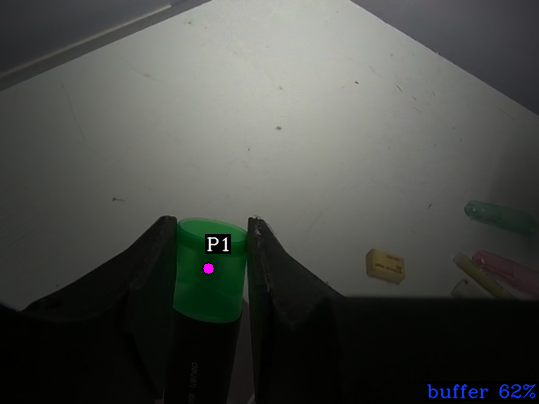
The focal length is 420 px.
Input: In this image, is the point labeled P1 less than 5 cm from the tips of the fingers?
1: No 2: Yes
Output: 2: Yes
